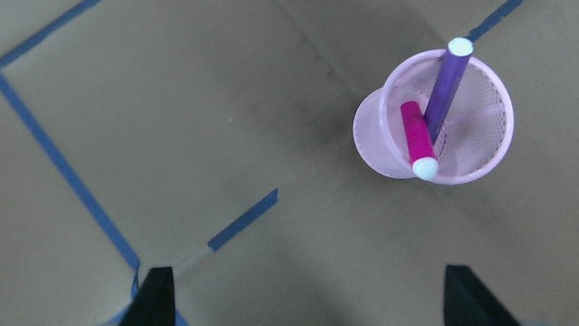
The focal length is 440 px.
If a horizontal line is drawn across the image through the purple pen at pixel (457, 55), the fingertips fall below it.
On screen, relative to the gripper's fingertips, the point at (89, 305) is lower.
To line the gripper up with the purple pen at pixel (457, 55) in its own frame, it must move 8 centimeters up.
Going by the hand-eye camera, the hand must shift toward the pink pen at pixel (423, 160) up.
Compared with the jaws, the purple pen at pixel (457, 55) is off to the right.
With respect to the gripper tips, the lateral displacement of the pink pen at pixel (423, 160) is 8 centimeters to the right.
